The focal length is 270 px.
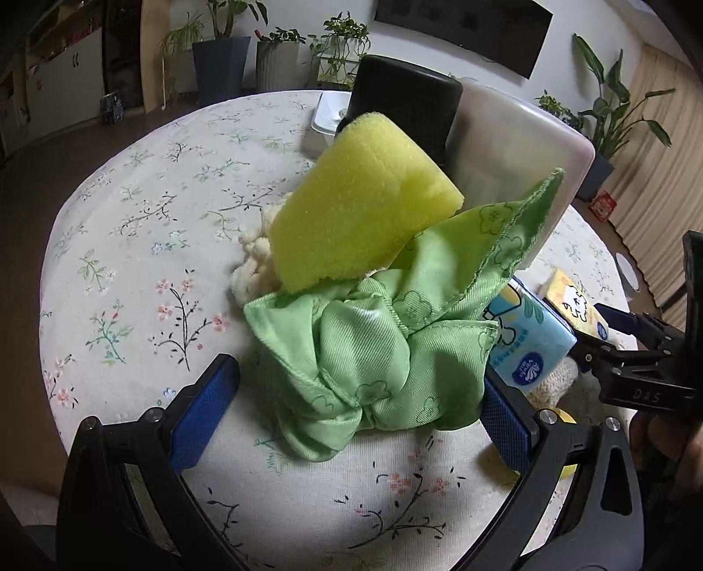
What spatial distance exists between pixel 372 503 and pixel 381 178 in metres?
0.12

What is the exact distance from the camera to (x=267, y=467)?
0.09 m

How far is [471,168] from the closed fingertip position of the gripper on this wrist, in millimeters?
135

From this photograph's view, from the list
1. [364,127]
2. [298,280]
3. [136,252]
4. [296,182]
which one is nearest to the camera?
[364,127]

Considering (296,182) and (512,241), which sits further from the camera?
(296,182)

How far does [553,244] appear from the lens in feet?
0.79

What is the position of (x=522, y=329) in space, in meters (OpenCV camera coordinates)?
(0.078, 0.022, 0.103)

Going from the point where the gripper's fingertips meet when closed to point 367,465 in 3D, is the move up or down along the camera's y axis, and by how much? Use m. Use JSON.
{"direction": "down", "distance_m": 0.045}

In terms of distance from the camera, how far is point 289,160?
0.23m

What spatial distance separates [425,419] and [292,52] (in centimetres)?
193.7

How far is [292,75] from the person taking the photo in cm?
141.1

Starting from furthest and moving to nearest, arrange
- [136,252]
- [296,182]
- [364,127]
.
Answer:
[296,182], [136,252], [364,127]

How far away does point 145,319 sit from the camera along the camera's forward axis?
0.12 metres

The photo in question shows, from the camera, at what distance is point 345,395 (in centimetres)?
7.3

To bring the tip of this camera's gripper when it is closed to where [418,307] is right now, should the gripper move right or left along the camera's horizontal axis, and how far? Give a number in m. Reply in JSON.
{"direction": "right", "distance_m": 0.022}

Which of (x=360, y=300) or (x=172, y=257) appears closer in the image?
(x=360, y=300)

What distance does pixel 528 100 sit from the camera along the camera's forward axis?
61.82 inches

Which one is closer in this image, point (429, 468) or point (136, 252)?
point (429, 468)

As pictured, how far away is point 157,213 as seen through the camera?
0.16 meters

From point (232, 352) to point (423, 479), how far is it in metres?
0.11

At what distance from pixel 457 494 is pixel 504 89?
2.56 m

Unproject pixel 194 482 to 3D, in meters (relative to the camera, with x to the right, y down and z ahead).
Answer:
(-0.065, 0.085, 0.076)

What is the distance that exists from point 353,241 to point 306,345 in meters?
0.03

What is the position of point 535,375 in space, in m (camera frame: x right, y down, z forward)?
(0.090, 0.046, 0.102)

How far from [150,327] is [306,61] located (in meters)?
2.04

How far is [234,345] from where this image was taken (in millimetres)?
120

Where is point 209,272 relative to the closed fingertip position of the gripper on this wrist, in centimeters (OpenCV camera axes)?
(-8.0, -4.0, 1.1)
